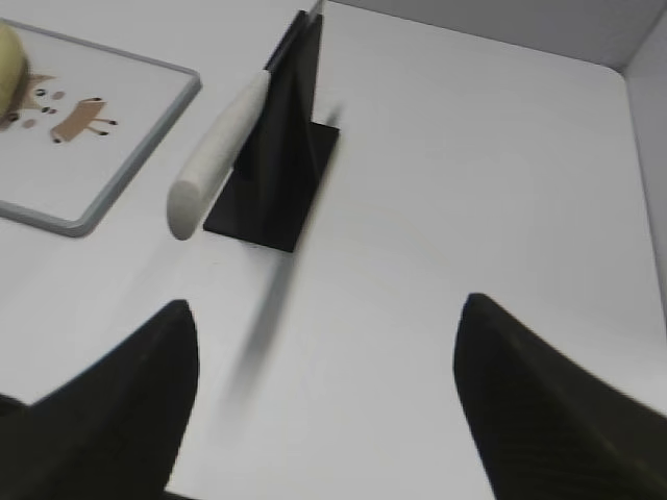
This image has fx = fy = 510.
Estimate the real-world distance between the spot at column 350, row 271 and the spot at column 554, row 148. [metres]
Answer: Approximately 0.272 meters.
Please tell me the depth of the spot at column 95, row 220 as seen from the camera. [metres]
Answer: Approximately 0.417 meters.
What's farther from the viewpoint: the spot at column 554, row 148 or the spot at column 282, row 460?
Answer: The spot at column 554, row 148.
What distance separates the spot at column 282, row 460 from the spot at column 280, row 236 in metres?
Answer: Approximately 0.173 meters.
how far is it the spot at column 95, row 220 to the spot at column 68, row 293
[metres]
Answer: Approximately 0.067 meters.
